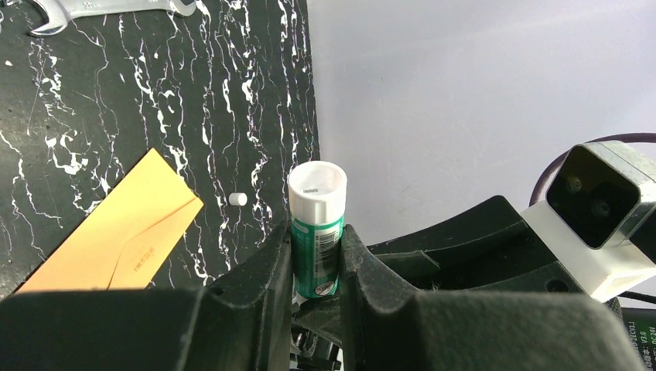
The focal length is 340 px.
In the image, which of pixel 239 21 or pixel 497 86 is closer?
pixel 239 21

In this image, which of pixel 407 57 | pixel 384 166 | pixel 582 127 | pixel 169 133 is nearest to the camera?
pixel 169 133

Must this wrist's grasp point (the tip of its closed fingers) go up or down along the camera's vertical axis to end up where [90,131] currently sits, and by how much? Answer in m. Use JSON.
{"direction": "up", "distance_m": 0.080}

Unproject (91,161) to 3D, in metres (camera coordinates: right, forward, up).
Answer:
(-0.247, 0.355, 0.029)

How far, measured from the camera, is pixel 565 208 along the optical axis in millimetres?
178

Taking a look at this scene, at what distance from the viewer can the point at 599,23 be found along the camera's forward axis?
545mm

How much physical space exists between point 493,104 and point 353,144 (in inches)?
11.87

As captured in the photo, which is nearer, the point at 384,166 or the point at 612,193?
the point at 612,193

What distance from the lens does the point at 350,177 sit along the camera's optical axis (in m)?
0.810

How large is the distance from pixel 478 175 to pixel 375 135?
23.4cm

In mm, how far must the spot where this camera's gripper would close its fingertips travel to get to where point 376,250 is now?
37

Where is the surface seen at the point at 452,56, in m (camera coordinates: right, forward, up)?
(0.261, 0.662, 0.265)

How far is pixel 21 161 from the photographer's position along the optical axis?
0.991 feet

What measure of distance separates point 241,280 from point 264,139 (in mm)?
551

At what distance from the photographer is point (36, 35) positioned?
310 mm

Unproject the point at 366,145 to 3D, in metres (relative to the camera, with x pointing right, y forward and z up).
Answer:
(0.103, 0.777, 0.100)

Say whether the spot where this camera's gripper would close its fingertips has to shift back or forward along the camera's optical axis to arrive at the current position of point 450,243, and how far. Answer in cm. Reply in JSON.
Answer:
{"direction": "forward", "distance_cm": 2.0}

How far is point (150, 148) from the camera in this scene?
415mm

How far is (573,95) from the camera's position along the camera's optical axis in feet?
1.907

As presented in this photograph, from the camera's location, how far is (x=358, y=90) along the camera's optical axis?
30.09 inches

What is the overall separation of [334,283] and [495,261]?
0.318 feet

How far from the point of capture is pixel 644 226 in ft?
0.486

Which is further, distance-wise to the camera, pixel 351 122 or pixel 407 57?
pixel 351 122

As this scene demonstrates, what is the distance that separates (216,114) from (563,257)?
471 millimetres

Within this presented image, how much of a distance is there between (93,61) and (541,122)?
69.8 cm

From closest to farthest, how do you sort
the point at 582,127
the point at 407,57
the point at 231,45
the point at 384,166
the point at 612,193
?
the point at 612,193 < the point at 231,45 < the point at 582,127 < the point at 407,57 < the point at 384,166

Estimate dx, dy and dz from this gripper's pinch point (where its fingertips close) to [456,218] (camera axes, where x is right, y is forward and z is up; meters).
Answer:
(0.076, 0.032, 0.002)
